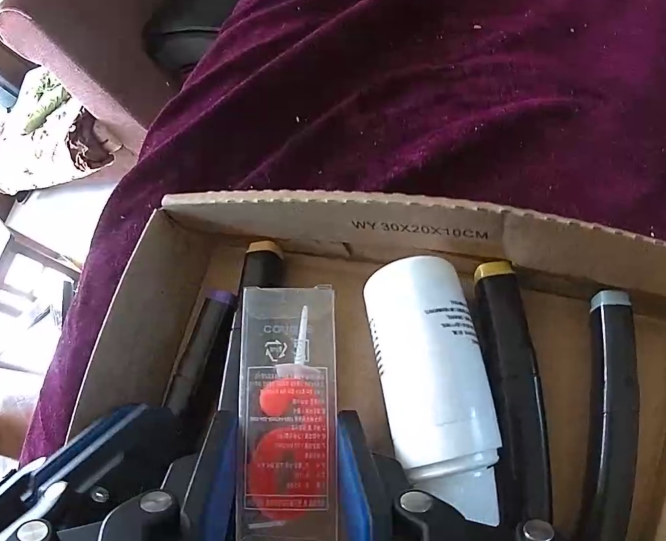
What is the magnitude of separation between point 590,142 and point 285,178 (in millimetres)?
133

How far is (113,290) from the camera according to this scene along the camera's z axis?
7.33 inches

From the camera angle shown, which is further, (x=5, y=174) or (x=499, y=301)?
(x=5, y=174)

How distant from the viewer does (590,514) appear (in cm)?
8.2

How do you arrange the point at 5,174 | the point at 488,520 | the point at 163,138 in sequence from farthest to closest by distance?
the point at 5,174
the point at 163,138
the point at 488,520

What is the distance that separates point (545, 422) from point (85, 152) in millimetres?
1430

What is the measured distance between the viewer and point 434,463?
92 mm

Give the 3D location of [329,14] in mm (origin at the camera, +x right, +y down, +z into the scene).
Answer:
(3, -160, 221)

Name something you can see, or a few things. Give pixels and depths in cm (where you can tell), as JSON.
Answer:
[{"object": "gold-capped marker", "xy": [260, 278], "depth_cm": 14.8}, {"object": "maroon cloth", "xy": [505, 84], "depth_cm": 16.2}, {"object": "white bottle", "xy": [432, 365], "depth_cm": 10.0}, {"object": "clear plastic package", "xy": [287, 418]}]

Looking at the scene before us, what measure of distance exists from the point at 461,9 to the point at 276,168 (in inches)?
5.58

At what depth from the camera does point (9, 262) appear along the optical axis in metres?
0.965

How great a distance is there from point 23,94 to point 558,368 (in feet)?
8.260

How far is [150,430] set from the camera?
0.114m

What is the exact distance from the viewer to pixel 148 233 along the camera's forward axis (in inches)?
5.83

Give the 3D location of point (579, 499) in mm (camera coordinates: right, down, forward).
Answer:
(74, 62, 90)

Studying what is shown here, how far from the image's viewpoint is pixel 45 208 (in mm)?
1820

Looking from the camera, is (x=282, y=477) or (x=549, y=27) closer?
(x=282, y=477)

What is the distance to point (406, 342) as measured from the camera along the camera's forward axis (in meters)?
0.106
